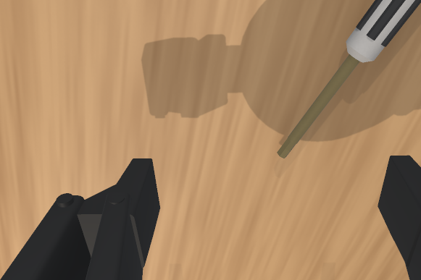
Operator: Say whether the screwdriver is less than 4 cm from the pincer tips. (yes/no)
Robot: no
